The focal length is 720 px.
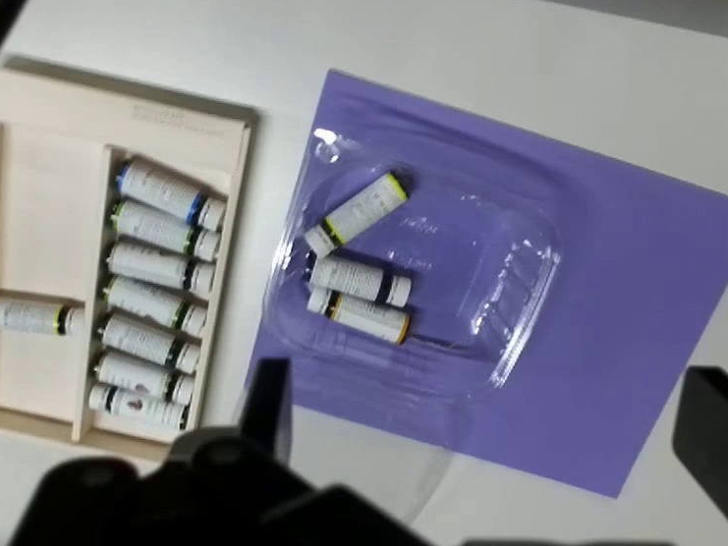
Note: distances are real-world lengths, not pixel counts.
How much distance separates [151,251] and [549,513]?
39.6cm

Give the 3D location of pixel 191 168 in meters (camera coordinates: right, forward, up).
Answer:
(-0.124, 0.518, 0.075)

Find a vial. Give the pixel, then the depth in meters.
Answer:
[24,314], 0.541 meters

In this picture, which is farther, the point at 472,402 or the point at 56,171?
the point at 472,402

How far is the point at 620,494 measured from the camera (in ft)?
1.998

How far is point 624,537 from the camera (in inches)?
24.51

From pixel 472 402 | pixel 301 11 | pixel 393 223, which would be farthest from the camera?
pixel 472 402

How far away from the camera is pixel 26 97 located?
48.9cm

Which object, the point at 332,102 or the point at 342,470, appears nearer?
the point at 332,102

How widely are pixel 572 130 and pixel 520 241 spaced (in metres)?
0.086

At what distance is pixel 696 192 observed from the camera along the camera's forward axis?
0.529 metres

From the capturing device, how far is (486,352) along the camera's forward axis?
56.7cm

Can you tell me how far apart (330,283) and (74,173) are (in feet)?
0.666

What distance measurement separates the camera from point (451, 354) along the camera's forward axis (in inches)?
22.32

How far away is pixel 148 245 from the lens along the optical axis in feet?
1.757

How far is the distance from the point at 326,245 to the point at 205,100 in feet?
0.434

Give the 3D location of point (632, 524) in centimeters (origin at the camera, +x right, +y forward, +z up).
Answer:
(23.2, 61.9, -21.9)

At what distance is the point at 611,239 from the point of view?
540 mm
